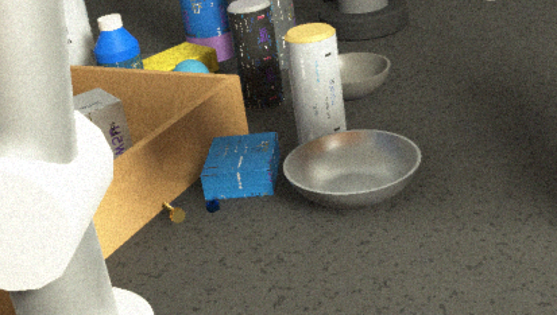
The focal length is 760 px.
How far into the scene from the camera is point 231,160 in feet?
2.529

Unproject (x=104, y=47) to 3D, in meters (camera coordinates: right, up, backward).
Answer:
(-0.223, 0.141, -0.960)

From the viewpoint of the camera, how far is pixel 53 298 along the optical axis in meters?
0.494

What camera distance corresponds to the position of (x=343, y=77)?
0.987 metres

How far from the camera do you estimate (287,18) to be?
1033 mm

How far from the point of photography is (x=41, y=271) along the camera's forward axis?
465 millimetres

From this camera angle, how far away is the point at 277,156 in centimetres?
80.5

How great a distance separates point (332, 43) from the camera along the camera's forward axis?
0.769 metres

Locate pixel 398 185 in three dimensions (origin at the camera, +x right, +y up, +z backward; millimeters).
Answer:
(106, -24, -681)

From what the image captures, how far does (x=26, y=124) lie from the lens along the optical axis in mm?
439
